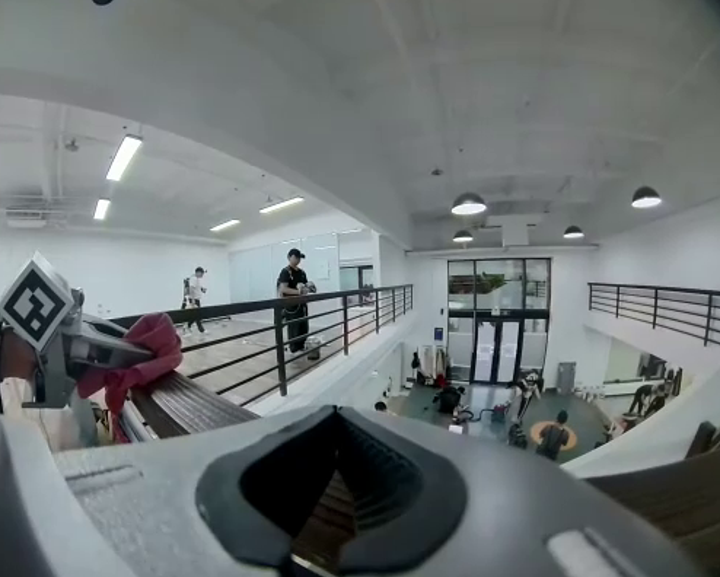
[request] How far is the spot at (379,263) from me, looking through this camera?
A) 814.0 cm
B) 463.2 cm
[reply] B
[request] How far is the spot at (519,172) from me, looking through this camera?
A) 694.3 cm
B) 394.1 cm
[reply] B
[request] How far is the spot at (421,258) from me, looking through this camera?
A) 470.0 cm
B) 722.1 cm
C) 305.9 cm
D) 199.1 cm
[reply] B
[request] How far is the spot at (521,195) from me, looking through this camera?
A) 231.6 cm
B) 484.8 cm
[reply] B
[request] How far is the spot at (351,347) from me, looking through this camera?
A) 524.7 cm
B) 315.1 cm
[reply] B
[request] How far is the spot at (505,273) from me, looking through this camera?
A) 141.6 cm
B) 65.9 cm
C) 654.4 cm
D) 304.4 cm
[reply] C
